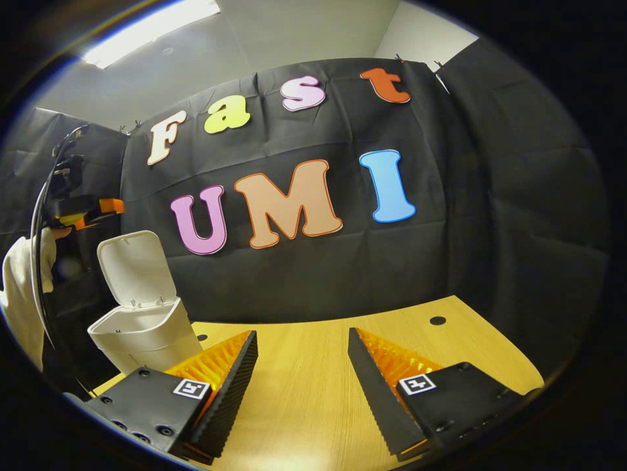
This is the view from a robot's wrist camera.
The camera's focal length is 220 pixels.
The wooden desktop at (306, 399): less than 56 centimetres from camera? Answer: yes
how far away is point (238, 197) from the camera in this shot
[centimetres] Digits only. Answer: 75.5
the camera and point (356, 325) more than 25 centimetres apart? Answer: yes
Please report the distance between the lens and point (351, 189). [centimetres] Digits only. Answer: 70.3
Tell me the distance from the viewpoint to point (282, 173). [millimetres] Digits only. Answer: 730
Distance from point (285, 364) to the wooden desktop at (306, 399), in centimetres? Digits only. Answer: 14.9
